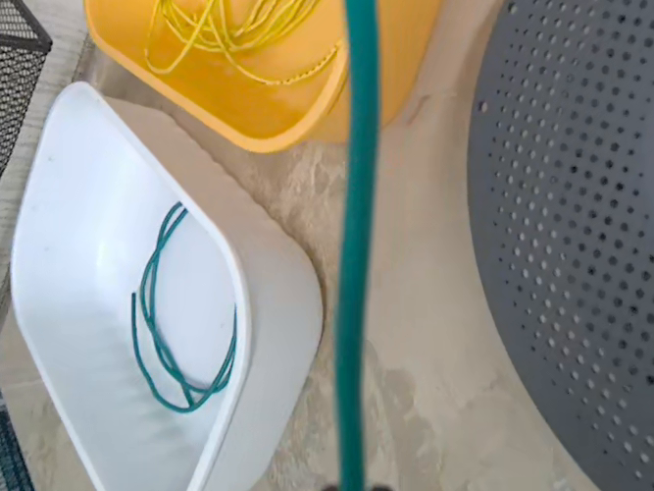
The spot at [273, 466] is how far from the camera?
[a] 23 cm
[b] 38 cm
b

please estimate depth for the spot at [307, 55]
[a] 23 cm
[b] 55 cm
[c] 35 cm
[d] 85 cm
c

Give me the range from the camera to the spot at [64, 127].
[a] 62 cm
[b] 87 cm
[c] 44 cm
c

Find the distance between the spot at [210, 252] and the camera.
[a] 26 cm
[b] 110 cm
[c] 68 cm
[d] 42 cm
d

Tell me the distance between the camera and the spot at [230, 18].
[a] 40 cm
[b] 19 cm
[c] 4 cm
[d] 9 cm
a

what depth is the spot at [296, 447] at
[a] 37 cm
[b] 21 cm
a

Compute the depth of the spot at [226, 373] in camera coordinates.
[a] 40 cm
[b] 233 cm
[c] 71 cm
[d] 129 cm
a

